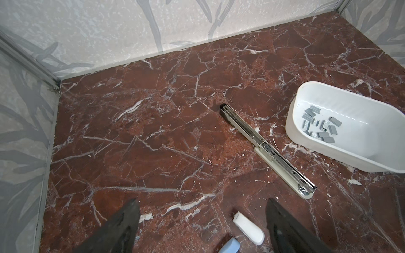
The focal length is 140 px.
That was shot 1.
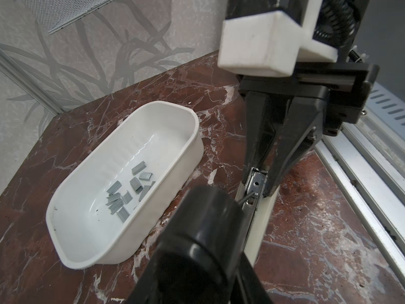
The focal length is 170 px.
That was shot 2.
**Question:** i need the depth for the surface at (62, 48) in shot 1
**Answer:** About 44.5 cm

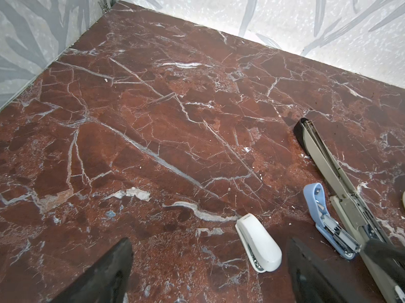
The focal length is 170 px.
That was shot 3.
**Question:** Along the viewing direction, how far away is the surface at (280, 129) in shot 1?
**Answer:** About 39.1 cm

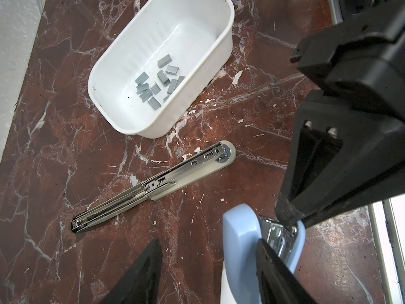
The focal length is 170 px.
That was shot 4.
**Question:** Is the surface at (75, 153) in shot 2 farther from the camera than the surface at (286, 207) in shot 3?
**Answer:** Yes

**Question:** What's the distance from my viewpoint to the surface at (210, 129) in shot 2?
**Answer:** About 33.1 cm

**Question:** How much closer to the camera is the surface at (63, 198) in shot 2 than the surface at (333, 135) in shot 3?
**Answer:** 8.4 cm

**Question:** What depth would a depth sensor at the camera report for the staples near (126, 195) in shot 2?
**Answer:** About 29.9 cm

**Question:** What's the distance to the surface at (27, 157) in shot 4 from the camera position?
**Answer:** About 39.3 cm

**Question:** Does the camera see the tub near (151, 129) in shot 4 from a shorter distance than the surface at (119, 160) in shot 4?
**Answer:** Yes

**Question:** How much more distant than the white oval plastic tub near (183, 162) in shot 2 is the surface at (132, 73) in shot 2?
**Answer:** About 37.2 cm

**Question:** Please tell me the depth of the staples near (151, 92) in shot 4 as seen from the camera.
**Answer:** About 32.6 cm

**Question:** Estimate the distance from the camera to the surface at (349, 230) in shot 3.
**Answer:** About 24.7 cm

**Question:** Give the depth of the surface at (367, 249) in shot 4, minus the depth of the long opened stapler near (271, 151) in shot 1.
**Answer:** -14.9 cm

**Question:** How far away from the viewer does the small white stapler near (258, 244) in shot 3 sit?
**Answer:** About 19.0 cm

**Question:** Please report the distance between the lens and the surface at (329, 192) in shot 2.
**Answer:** About 20.9 cm

